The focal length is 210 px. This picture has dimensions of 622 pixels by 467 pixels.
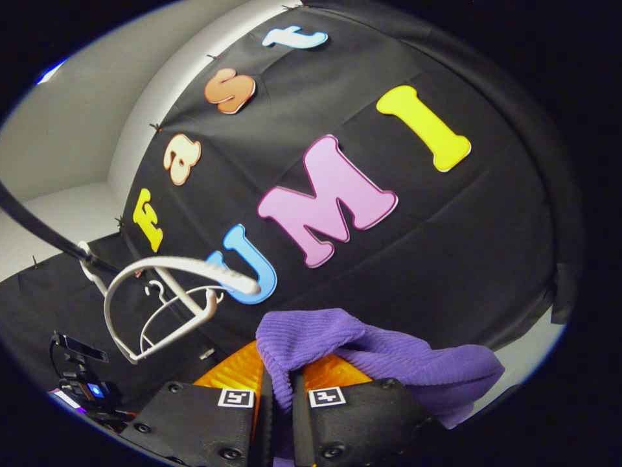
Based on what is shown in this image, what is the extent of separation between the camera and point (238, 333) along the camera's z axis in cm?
76.8

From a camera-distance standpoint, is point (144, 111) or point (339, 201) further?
point (144, 111)

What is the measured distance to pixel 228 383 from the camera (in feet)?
0.218

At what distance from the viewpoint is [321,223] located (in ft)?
1.795

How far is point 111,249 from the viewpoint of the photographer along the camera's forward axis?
86.1cm

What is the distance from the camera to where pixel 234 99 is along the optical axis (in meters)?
0.546

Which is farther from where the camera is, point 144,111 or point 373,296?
point 144,111

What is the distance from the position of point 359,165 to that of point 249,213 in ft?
1.183

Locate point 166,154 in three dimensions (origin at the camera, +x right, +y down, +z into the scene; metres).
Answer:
(-0.620, -0.413, 0.691)

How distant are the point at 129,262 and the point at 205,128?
1.021 m

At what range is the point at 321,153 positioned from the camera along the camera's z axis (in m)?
0.500

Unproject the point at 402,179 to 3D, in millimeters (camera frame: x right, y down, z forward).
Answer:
(230, -149, 460)

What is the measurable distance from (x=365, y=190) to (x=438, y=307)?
1.450 ft

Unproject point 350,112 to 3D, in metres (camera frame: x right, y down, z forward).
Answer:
(0.120, -0.359, 0.455)

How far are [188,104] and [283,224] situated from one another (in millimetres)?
746

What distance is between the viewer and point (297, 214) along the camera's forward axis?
56.3cm

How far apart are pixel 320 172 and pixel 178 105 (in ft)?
2.592

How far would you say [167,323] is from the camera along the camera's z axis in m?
0.856

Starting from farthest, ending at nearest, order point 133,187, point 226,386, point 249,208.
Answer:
point 133,187
point 249,208
point 226,386

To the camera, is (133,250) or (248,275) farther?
(133,250)

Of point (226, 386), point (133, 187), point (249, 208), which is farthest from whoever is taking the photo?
point (133, 187)

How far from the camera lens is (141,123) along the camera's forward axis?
100.6cm

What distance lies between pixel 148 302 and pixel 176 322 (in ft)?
0.728
